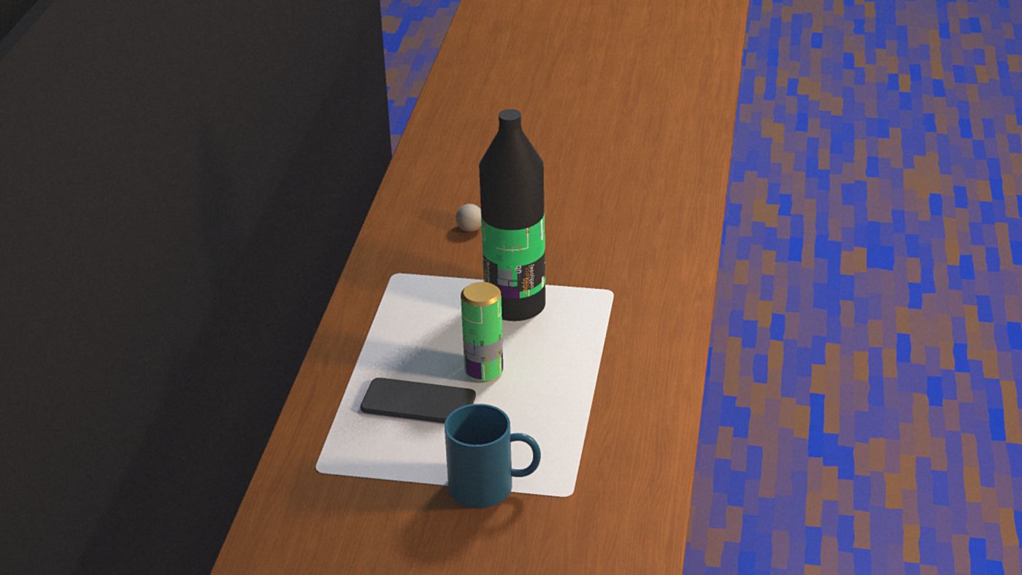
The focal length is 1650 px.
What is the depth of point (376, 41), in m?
3.465
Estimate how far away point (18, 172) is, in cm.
186.3
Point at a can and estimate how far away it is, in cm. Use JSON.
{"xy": [482, 331], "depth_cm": 217.1}
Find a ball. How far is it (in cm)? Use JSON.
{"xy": [469, 217], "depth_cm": 249.8}
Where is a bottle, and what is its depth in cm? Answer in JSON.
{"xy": [513, 220], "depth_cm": 223.5}
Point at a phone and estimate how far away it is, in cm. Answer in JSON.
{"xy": [415, 399], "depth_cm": 218.6}
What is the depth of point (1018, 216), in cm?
390.7
